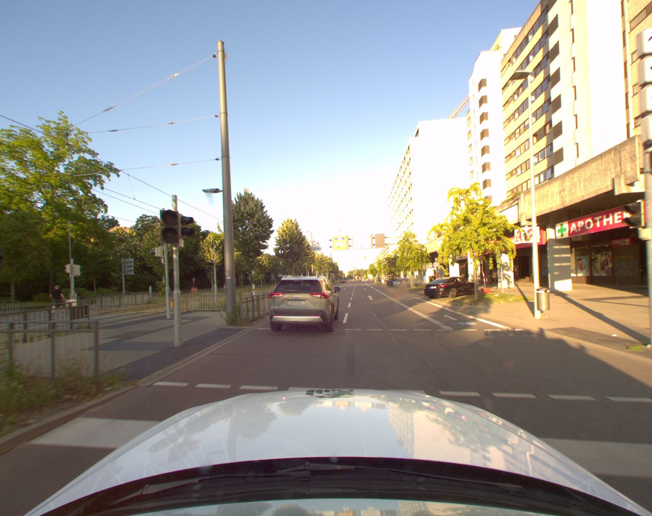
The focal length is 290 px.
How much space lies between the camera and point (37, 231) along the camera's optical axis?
28026 millimetres

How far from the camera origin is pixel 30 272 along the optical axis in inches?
1127

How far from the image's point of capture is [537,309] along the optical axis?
10.2m

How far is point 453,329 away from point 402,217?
7258 cm

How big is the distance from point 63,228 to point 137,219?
35.2ft

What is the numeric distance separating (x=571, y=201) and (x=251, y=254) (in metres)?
17.7

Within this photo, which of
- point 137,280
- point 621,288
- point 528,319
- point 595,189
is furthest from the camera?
point 137,280

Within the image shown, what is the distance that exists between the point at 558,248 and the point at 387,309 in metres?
13.0

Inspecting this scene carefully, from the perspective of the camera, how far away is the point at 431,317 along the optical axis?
1181 cm

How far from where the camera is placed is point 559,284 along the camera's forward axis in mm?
19289

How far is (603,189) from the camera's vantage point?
44.9 feet

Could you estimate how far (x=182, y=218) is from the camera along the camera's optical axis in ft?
24.1

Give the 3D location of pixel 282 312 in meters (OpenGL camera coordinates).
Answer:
(-1.13, -1.39, -7.54)

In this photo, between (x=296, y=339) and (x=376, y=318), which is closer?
(x=296, y=339)

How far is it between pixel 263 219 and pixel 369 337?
11913 mm

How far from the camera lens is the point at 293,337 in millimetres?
8153

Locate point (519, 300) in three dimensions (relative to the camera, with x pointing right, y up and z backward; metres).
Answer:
(10.55, -2.30, -15.98)

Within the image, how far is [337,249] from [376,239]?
5.52m

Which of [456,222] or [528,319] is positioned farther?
[456,222]

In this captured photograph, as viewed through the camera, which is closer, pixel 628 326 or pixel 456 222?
pixel 628 326

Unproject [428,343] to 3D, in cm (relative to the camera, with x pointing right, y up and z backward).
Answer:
(252, -208, -717)

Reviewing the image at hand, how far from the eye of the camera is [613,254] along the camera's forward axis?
836 inches

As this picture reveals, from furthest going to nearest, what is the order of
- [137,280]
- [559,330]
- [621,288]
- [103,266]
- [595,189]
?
1. [137,280]
2. [103,266]
3. [621,288]
4. [595,189]
5. [559,330]
